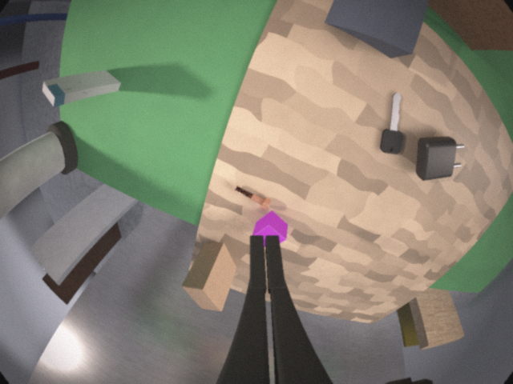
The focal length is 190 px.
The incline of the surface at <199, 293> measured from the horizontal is 1°.
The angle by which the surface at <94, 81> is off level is 90°.
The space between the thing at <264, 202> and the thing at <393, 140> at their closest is 11 cm.
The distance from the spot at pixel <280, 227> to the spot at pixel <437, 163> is 16 cm.
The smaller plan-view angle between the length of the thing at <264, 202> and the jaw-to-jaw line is 26°.
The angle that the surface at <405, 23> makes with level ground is 30°.
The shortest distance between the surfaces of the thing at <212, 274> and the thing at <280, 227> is 5 cm.
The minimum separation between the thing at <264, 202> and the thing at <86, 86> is 17 cm.
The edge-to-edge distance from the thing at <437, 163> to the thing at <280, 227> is 14 cm.
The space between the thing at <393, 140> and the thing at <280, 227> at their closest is 11 cm.
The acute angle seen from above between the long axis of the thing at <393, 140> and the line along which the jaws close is 85°.
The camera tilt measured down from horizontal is 57°.
